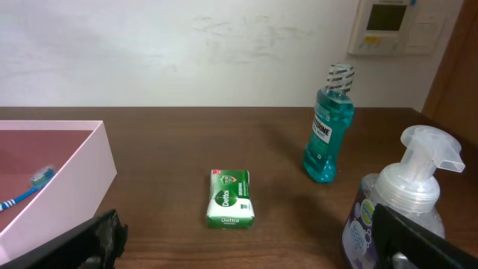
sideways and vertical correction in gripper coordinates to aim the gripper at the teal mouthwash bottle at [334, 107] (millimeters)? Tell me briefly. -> Go 130 mm right and 32 mm down.
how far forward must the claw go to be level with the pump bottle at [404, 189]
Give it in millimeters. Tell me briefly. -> Close to 86 mm.
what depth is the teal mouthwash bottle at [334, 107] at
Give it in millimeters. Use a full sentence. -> The camera is 328 mm from the teal mouthwash bottle at [334, 107].
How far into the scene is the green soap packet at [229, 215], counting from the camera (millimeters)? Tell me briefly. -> 284 mm or so.
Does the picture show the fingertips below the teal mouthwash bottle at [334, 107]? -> Yes.
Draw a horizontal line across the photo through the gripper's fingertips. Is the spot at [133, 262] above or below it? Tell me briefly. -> The spot at [133, 262] appears below the gripper's fingertips in the photo.
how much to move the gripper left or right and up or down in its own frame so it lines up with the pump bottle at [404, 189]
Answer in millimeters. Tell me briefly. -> Shift 134 mm right and 49 mm down.
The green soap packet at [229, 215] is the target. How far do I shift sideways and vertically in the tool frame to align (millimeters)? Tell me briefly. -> Move the gripper 9 mm left and 134 mm down.
